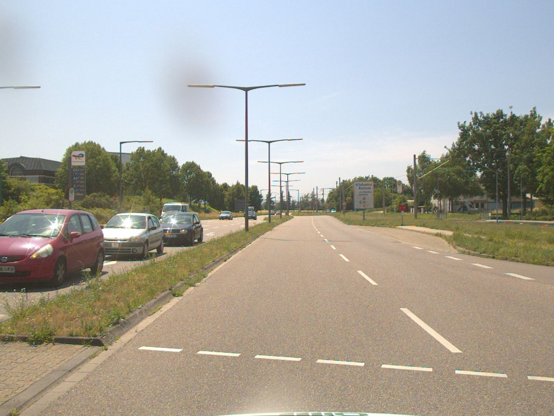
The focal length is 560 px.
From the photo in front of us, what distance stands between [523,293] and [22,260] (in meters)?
9.72

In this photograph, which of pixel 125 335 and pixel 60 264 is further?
pixel 60 264

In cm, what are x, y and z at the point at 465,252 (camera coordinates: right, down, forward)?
(769, 175, 2255)

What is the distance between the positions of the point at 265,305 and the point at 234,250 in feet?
39.4

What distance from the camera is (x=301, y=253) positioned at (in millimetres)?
20822

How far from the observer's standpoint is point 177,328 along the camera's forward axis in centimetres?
743

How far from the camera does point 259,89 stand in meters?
35.3

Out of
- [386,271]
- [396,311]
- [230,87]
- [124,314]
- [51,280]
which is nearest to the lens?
[124,314]

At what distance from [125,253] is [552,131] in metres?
54.3

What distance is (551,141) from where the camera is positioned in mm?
63262

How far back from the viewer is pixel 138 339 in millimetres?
6828

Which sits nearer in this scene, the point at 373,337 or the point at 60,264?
the point at 373,337

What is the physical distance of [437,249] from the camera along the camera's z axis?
82.5 ft

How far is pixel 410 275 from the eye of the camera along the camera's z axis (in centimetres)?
1382

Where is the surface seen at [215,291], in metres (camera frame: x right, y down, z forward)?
(-1.19, 1.54, 10.95)

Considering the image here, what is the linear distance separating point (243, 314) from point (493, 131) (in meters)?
66.7

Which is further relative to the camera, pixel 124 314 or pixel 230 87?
pixel 230 87

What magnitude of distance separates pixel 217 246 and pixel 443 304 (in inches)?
495

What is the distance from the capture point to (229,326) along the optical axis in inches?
304

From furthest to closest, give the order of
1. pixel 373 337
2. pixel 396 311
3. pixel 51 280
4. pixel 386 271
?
1. pixel 386 271
2. pixel 51 280
3. pixel 396 311
4. pixel 373 337

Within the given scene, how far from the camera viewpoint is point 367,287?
11567 mm

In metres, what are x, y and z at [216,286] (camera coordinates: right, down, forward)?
(-1.25, 1.56, 11.62)

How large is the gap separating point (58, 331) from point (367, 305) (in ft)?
16.1
